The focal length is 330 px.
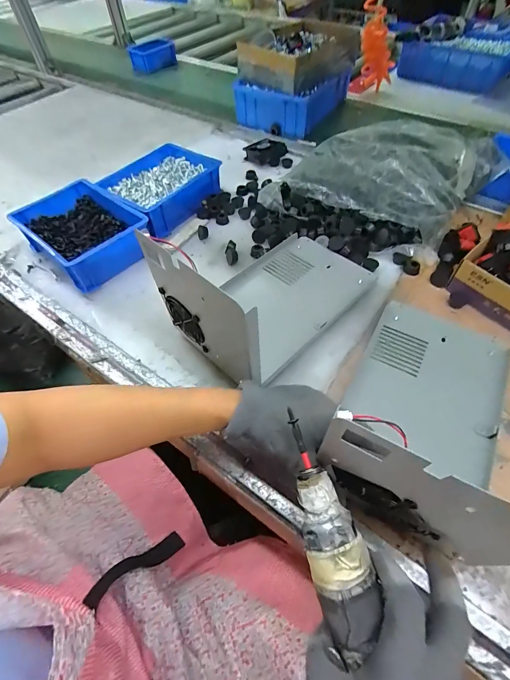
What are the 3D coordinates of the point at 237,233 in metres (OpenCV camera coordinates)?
(-0.031, -0.193, 0.598)

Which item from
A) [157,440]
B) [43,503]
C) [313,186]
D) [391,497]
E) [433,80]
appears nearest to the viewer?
[391,497]

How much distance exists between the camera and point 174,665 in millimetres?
322

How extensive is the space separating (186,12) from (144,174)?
2.107 m

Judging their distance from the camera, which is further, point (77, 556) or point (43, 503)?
point (43, 503)

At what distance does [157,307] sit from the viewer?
507 millimetres

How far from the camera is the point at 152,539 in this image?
43.3cm

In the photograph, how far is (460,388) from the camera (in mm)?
387

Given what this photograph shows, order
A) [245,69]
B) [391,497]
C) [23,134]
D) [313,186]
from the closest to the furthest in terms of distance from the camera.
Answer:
[391,497]
[313,186]
[245,69]
[23,134]

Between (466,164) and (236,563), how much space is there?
0.710 meters

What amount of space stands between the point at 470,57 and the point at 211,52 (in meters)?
1.144

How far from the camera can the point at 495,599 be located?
0.288 m

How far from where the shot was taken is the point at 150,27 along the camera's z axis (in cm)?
190.3

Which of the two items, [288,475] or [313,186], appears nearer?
[288,475]

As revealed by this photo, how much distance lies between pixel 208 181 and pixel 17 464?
21.98 inches

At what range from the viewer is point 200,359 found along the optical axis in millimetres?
438

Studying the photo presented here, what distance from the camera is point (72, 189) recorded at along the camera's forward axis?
0.598 meters

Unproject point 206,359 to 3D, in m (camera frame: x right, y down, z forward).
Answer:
(-0.064, 0.025, 0.436)

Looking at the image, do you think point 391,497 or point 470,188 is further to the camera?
point 470,188

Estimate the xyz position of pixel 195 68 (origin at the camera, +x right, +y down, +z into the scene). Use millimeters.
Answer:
(-208, -943, 1146)

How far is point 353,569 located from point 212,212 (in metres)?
0.585

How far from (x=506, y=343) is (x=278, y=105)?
0.713 m

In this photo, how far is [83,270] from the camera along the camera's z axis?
48.8 cm
